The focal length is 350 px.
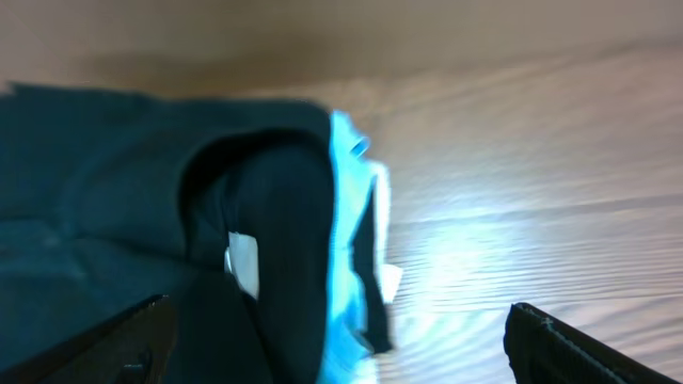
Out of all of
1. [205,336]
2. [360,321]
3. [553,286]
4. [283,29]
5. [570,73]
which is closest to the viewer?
[205,336]

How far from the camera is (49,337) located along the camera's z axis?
6.88 inches

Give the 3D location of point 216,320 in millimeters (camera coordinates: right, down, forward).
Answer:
(-64, 64, 173)

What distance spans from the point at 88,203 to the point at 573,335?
191 mm

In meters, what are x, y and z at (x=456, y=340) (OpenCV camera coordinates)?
(0.105, 0.137, 0.320)

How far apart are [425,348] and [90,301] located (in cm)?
26.8

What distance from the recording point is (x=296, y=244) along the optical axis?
0.184 meters

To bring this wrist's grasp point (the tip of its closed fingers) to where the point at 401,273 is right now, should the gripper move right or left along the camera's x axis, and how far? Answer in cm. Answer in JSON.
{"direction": "right", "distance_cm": 5.8}

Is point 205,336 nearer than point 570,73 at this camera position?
Yes

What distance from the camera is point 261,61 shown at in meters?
0.328

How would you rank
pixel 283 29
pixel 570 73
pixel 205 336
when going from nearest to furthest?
pixel 205 336, pixel 283 29, pixel 570 73

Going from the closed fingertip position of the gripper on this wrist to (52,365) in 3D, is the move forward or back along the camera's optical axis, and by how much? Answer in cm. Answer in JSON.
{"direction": "back", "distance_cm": 3.7}

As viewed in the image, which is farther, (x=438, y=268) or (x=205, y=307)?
(x=438, y=268)

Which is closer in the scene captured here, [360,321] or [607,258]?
[360,321]

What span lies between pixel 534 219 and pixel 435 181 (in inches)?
3.93

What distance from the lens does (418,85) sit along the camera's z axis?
0.372 metres

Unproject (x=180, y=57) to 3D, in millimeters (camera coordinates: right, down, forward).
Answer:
(-144, -121, 305)

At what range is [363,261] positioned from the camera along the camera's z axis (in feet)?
0.856

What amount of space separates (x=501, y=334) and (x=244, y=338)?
0.816 feet

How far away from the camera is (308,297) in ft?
0.598

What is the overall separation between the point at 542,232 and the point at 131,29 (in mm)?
394

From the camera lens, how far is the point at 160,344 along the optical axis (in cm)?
8.8

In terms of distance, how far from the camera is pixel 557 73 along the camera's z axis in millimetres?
360

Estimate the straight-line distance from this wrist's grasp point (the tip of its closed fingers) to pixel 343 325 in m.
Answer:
0.123

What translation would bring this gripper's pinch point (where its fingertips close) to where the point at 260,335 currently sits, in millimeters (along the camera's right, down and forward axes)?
(-41, 39, 80)

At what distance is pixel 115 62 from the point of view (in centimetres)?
30.3

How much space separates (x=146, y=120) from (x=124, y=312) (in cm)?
12.9
